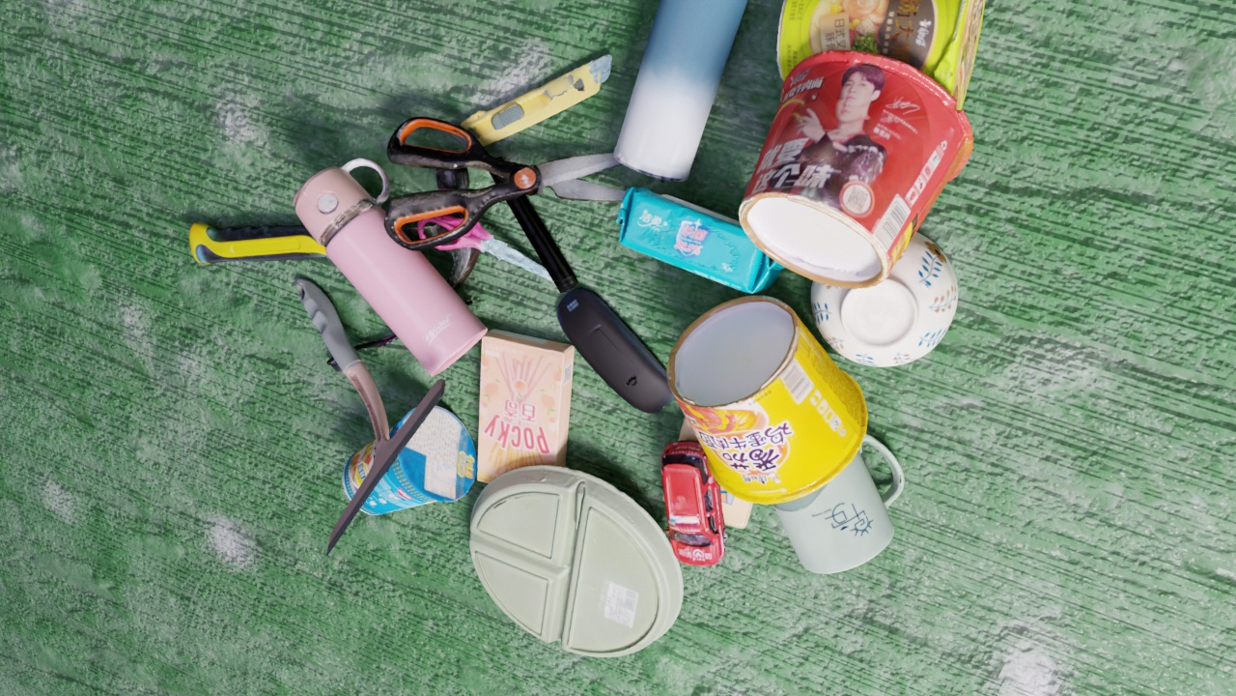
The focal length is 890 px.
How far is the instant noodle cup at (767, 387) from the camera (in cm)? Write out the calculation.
Edges: (718, 305), (812, 492)
Actual size across the view ≈ 16.3 cm
Size in the image = √((812 - 718)² + (492 - 305)²) = 209 px
Distance = focal length × actual size / size in the image = 890 × 16.3 / 209 = 69.4 cm
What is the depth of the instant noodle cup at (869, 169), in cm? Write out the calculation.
Edges: (912, 67), (775, 261)
Actual size across the view ≈ 16.1 cm
Size in the image = √((912 - 775)² + (261 - 67)²) = 237 px
Distance = focal length × actual size / size in the image = 890 × 16.1 / 237 = 60.5 cm
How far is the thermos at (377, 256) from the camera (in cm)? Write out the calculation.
Edges: (325, 169), (454, 363)
Actual size across the view ≈ 20.7 cm
Size in the image = √((454 - 325)² + (363 - 169)²) = 233 px
Distance = focal length × actual size / size in the image = 890 × 20.7 / 233 = 79.1 cm
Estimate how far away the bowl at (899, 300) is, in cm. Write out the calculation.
Edges: (820, 334), (954, 271)
Actual size across the view ≈ 11.5 cm
Size in the image = √((954 - 820)² + (334 - 271)²) = 148 px
Distance = focal length × actual size / size in the image = 890 × 11.5 / 148 = 69.2 cm
